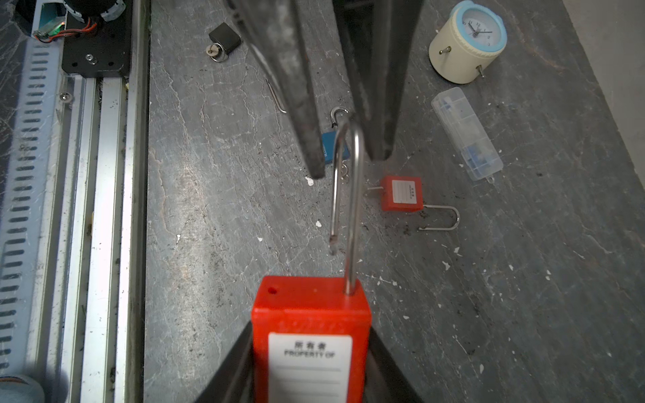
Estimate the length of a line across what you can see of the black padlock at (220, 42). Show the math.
Real span ≈ 3.8 cm
Edges: (210, 32), (230, 52)
Apparent span = √((230 − 210)² + (52 − 32)²) = 28 px
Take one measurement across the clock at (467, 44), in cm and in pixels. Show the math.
Real span ≈ 8.0 cm
Edges: (442, 27), (493, 61)
Apparent span = √((493 − 442)² + (61 − 27)²) = 61 px
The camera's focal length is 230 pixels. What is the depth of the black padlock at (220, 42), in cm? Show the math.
Depth = focal length × real span ÷ apparent span = 230 × 3.8 ÷ 28 = 31.2 cm
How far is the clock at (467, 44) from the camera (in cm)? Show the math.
Depth = focal length × real span ÷ apparent span = 230 × 8.0 ÷ 61 = 30.2 cm
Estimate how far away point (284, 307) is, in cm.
7.3
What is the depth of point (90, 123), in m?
0.27
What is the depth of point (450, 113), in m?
0.32
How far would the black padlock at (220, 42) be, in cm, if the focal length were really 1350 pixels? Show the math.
Depth = focal length × real span ÷ apparent span = 1350 × 3.8 ÷ 28 = 183.2 cm
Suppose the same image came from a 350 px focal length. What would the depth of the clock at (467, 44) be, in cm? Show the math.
Depth = focal length × real span ÷ apparent span = 350 × 8.0 ÷ 61 = 45.9 cm
